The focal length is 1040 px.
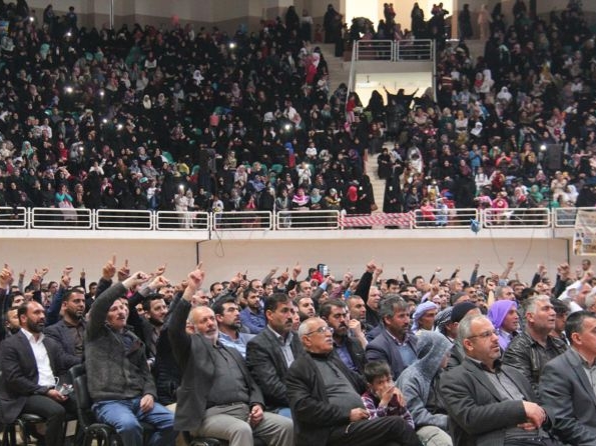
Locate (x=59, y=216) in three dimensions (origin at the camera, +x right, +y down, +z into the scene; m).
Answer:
(-5.21, -0.14, 22.79)

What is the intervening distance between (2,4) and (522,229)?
15.4m

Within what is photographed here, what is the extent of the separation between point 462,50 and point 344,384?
23.6 meters

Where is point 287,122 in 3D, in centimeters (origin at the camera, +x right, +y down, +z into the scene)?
(-26, -264, 2742)

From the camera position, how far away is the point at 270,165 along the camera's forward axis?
25.8 meters

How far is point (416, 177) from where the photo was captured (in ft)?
81.3

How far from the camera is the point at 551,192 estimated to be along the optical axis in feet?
77.6

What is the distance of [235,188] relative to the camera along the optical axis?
2463cm

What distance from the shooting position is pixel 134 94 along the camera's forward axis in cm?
2790

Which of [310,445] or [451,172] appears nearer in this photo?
[310,445]

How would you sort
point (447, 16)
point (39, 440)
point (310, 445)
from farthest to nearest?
point (447, 16)
point (39, 440)
point (310, 445)

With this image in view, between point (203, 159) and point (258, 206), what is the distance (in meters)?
1.76

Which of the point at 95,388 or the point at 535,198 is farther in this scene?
the point at 535,198

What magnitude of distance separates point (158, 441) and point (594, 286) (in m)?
6.85

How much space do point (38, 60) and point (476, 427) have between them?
22.7 metres

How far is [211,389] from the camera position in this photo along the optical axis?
7.84 m

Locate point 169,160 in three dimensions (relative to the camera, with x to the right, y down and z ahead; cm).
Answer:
(-319, -156, 2593)

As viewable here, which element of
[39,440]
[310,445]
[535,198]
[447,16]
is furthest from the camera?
[447,16]

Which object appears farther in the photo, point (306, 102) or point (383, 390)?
point (306, 102)

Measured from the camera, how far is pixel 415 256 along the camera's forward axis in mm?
24320

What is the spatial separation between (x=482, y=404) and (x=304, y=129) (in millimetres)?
20958

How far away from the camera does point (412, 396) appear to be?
7.75m

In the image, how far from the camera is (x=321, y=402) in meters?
7.31
